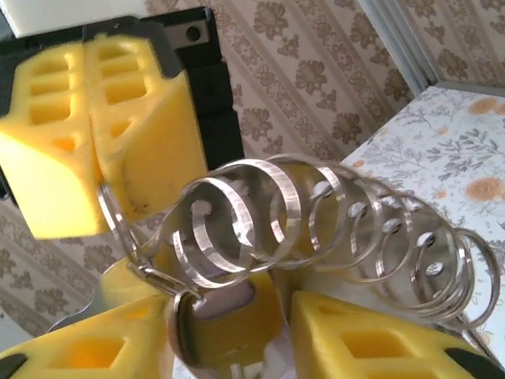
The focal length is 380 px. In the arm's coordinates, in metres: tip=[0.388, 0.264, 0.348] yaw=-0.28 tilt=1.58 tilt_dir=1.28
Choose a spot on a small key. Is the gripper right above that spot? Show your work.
Small key: pixel (228, 340)
Where the gripper would land: (233, 309)
Error right in the image ≈ -0.006 m
Error up in the image ≈ -0.003 m
Image right, in the arm's axes = (cos(yaw), sin(yaw)) = (cos(-0.28), sin(-0.28)) = (0.961, -0.276)
Image up, in the arm's axes = (-sin(yaw), cos(yaw)) = (0.276, 0.961)
Move = error right * image right + error up * image up = -0.006 * (0.961, -0.276) + (-0.003) * (0.276, 0.961) = (-0.007, -0.001) m
New position = tip + move = (0.388, 0.264) + (-0.007, -0.001) = (0.381, 0.263) m
Distance to move = sqrt((-0.007)^2 + (-0.001)^2) = 0.007 m
Lined up (within 0.02 m)? 0.007 < 0.02, so yes
